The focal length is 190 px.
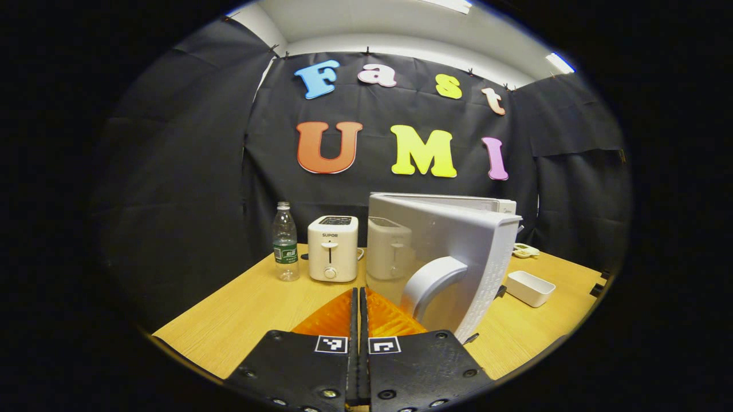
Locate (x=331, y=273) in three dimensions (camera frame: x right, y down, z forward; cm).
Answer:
(-7.2, 16.4, 38.5)

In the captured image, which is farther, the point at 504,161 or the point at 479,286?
the point at 504,161

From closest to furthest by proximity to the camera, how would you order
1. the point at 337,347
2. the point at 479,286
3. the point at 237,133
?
the point at 337,347 < the point at 479,286 < the point at 237,133

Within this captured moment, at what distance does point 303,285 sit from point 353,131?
734 millimetres

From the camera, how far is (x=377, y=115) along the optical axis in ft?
2.550

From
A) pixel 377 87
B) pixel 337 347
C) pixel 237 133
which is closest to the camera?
pixel 337 347

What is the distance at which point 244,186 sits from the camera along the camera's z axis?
732mm

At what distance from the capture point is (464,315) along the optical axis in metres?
0.107

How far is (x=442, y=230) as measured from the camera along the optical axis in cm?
14.6

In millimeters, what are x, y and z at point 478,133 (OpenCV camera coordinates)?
(646, -484, 799)

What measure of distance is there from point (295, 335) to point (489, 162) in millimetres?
1094

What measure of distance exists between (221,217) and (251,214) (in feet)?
0.521

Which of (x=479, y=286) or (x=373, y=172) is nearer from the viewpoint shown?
(x=479, y=286)

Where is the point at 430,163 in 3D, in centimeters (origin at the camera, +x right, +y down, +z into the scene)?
(31.6, -24.7, 80.2)

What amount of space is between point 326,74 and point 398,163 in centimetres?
69.9

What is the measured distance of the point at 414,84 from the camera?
0.771 m

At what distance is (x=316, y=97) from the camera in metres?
0.731

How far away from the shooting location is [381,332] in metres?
0.077

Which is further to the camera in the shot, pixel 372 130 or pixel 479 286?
pixel 372 130

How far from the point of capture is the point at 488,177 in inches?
31.59

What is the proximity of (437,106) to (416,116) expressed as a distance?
16.9 centimetres

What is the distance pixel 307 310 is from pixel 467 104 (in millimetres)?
1289

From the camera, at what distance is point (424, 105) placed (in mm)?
790
